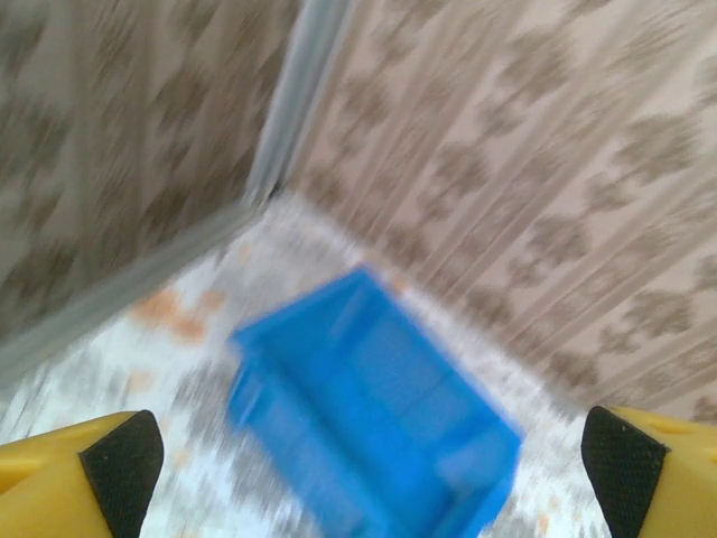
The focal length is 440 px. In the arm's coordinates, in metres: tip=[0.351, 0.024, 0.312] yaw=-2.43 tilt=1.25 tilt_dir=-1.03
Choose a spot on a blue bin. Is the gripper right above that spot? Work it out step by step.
Blue bin: pixel (392, 448)
Where the gripper would land: below the image
Error right in the image ≈ 0.167 m
Error up in the image ≈ 0.124 m
Image right, in the arm's axes = (cos(yaw), sin(yaw)) = (cos(-2.43), sin(-2.43)) = (-0.757, -0.653)
Image up, in the arm's axes = (-sin(yaw), cos(yaw)) = (0.653, -0.757)
Move = error right × image right + error up × image up = 0.167 × (-0.757, -0.653) + 0.124 × (0.653, -0.757) = (-0.045, -0.203) m
New position = tip + move = (0.351, 0.024) + (-0.045, -0.203) = (0.306, -0.179) m
Distance to move = √((-0.045)² + (-0.203)²) = 0.208 m
Lined up (within 0.02 m)? 0.208 ≥ 0.02, so no
